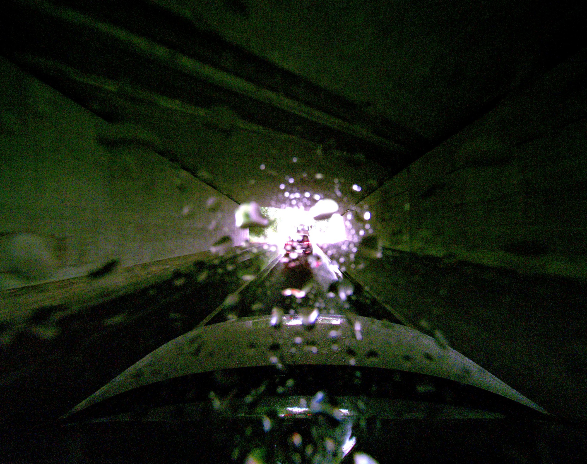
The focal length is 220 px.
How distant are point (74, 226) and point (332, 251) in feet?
43.5

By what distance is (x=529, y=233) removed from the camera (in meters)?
6.30

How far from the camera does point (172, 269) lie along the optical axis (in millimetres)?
9063

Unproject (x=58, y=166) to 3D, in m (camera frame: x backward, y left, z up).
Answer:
(-6.80, 7.41, 1.96)

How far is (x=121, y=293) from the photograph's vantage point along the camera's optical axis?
5.85 metres

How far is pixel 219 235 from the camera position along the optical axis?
19600 mm

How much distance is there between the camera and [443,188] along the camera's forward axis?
33.0ft

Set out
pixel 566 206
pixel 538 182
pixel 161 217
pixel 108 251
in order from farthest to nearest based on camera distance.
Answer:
pixel 161 217 > pixel 108 251 > pixel 538 182 > pixel 566 206

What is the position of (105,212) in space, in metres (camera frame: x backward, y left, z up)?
(-8.34, 7.30, 0.68)

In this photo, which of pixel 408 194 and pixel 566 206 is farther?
pixel 408 194

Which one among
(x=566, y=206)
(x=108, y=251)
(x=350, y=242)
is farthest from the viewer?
(x=350, y=242)

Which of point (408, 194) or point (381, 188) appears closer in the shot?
point (408, 194)

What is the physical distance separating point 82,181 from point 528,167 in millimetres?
14005

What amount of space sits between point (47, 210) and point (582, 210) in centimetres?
1403

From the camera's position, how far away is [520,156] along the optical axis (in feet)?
21.3

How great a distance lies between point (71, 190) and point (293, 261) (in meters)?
9.20

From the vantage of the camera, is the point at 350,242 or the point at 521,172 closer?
the point at 521,172

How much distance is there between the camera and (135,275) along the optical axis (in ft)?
26.3

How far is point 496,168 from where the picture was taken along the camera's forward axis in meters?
7.32

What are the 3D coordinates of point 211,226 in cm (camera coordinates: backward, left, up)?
(-1794, 705, 34)

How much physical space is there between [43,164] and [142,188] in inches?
157

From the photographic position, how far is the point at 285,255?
12353mm

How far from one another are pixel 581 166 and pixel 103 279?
1361 cm
